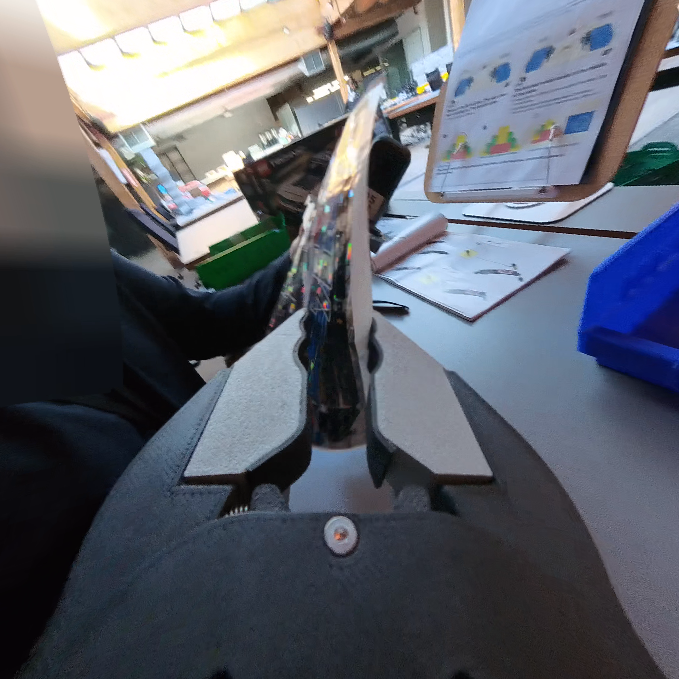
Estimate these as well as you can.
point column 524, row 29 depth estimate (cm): 45.0
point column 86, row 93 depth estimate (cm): 461.1
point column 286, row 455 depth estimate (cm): 6.9
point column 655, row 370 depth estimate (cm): 22.4
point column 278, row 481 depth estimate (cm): 6.9
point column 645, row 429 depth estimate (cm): 22.7
